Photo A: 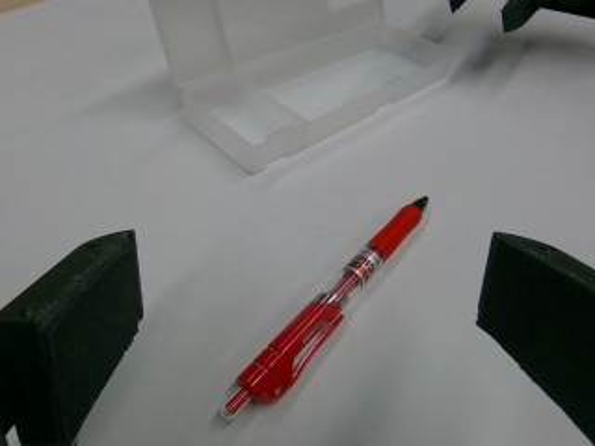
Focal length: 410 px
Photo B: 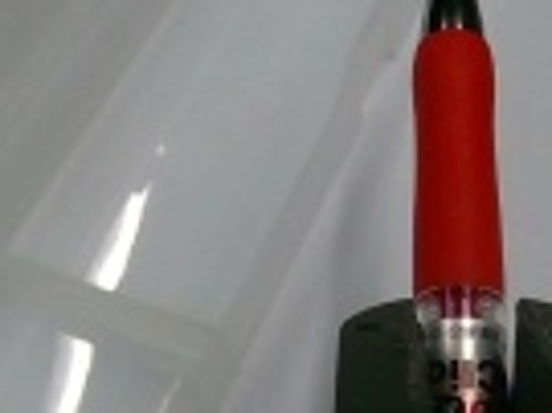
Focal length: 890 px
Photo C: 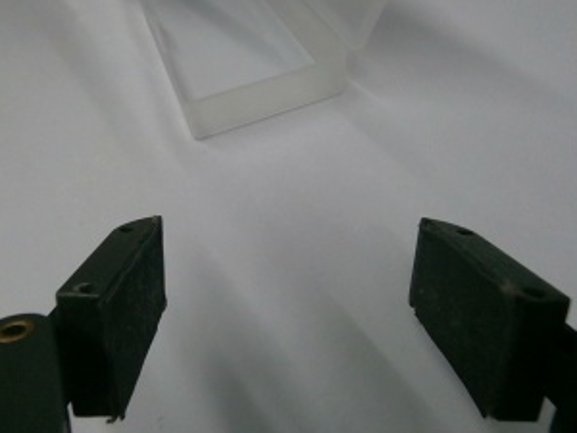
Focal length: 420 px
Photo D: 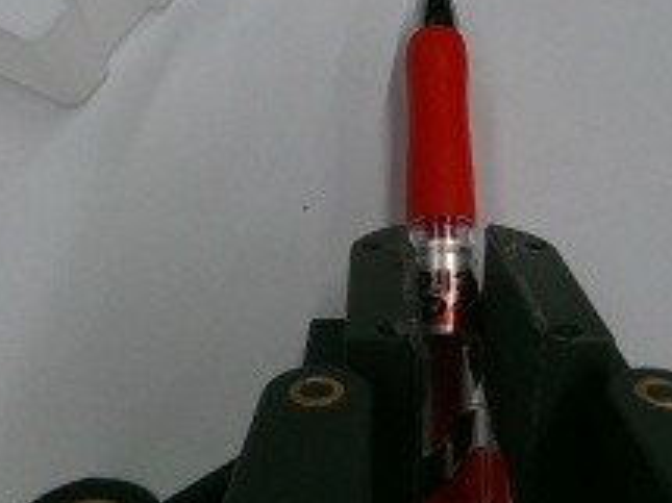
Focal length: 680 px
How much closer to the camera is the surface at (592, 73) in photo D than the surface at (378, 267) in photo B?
6.8 centimeters.
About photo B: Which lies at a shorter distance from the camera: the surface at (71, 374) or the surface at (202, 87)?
The surface at (71, 374).
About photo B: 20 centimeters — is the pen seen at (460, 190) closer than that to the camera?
Yes.
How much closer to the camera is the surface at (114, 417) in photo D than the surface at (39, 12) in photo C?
12.3 centimeters.
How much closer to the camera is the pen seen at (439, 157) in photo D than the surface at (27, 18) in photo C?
13.7 centimeters.
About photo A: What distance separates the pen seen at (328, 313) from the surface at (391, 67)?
25.1 centimeters.
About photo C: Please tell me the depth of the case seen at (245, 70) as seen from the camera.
19.6 centimeters.
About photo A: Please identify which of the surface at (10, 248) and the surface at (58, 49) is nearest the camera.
The surface at (10, 248).
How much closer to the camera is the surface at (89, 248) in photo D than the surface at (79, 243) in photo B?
9.5 centimeters.
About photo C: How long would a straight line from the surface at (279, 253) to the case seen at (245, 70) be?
10.1 centimeters.
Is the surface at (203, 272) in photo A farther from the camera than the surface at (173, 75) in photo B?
No.
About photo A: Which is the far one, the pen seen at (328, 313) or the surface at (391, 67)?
The surface at (391, 67).
